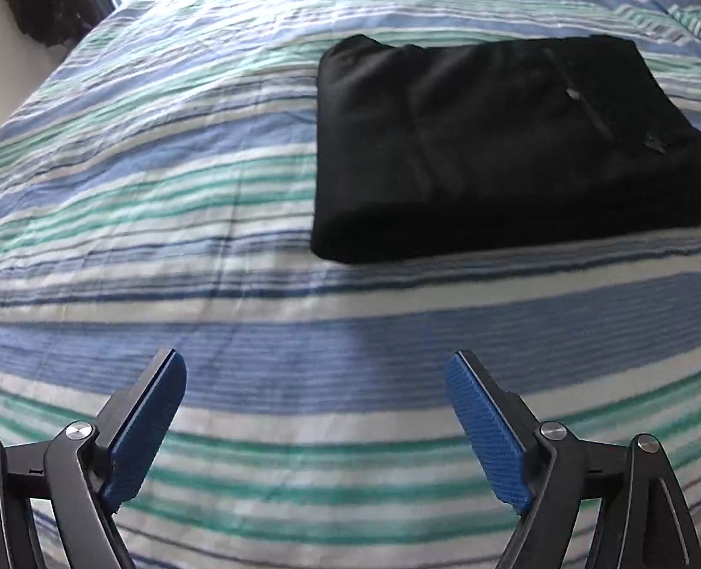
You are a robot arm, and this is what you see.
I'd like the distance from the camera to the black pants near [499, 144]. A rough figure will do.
It's roughly 20 cm from the lens.
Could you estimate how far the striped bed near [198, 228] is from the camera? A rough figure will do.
I'd estimate 24 cm.
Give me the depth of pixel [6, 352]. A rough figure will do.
It's 21 cm away.
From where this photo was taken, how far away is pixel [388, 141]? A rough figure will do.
Depth: 21 cm.
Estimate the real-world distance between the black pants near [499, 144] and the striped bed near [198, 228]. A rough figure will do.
I get 20 cm.
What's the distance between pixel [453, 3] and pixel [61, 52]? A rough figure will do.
Around 266 cm.
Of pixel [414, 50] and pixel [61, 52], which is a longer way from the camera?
Pixel [61, 52], it's more distant.
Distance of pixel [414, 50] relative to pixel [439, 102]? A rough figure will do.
My estimate is 9 cm.
